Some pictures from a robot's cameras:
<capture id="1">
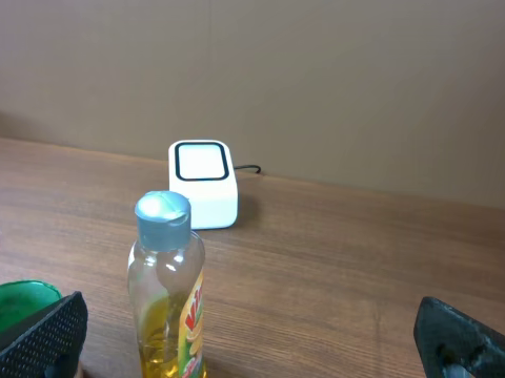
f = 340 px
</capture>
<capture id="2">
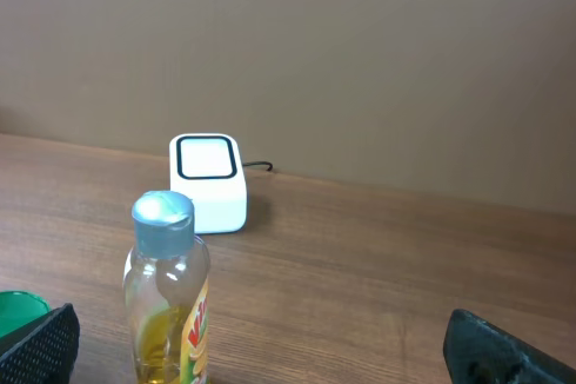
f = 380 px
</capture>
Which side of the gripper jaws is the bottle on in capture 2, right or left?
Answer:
left
